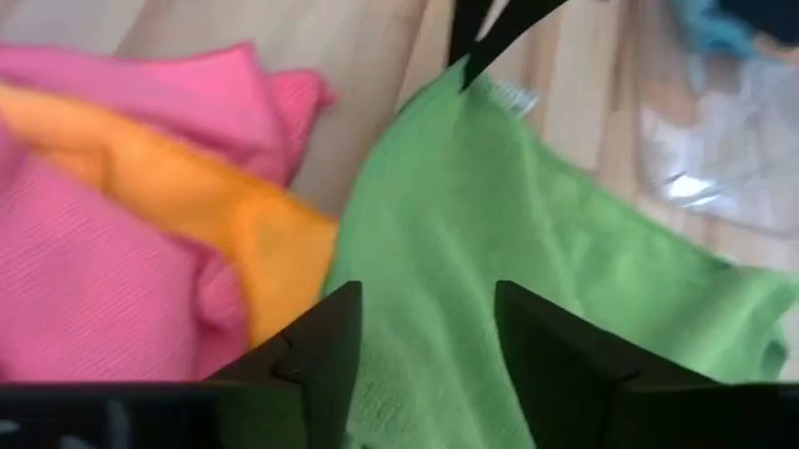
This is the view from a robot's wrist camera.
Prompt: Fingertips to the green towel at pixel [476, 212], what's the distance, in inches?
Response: From the fingertips, the distance to the green towel at pixel [476, 212] comes to 3.8 inches.

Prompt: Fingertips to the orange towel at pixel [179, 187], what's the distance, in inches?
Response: From the fingertips, the distance to the orange towel at pixel [179, 187] comes to 4.0 inches.

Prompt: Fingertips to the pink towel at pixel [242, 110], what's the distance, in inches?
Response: From the fingertips, the distance to the pink towel at pixel [242, 110] comes to 5.4 inches.

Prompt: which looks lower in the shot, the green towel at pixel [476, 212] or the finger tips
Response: The finger tips are lower in the shot.

